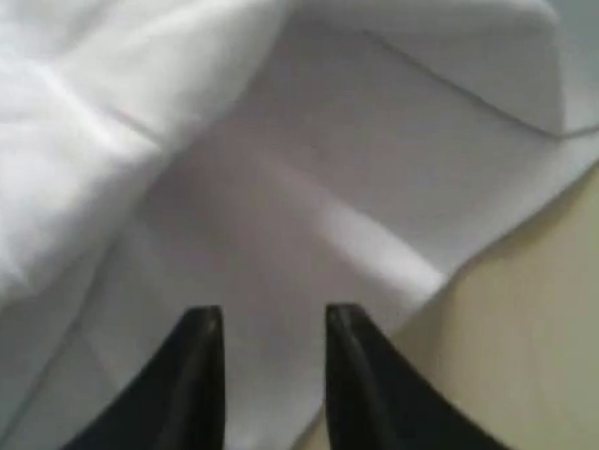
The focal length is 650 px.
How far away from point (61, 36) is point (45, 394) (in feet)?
0.283

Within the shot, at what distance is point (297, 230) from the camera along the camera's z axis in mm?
167

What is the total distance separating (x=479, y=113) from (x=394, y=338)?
6.4 cm

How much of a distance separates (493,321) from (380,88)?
6.7cm

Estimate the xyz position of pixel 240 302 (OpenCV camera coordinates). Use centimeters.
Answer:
(-1.5, 1.9, 16.4)

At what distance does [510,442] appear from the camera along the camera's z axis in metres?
0.174

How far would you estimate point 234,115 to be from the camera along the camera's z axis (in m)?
0.168

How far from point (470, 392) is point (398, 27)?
0.097m

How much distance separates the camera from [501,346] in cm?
17.5

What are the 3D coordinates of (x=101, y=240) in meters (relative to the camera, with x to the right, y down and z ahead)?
(-0.047, 0.004, 0.156)

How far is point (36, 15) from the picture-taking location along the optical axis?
0.516 feet

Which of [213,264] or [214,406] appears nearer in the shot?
[214,406]

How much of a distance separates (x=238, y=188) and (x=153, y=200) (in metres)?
0.022

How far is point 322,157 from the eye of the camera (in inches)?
6.71

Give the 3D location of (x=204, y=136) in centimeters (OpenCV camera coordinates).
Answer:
(-2.4, -2.2, 16.4)

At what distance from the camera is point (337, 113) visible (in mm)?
172

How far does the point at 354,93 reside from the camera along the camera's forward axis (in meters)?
0.173

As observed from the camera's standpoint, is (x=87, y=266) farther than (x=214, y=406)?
Yes

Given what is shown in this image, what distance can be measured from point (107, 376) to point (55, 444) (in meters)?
0.019

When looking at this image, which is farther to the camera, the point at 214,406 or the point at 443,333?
the point at 443,333

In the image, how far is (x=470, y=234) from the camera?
0.575ft
